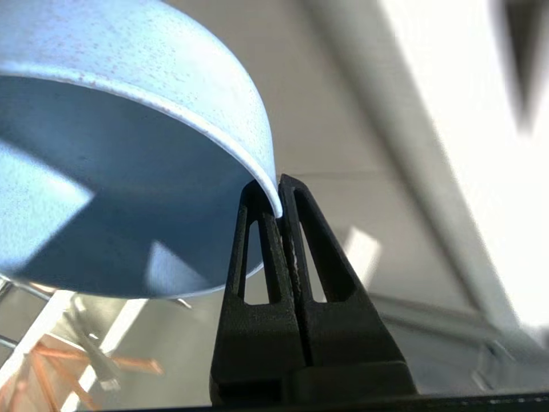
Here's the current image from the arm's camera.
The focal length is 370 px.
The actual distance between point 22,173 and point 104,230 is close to 1.6 inches.
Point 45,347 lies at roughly 13.9 inches from the camera.
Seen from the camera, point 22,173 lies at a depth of 5.7 inches.
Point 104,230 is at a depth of 6.5 inches.
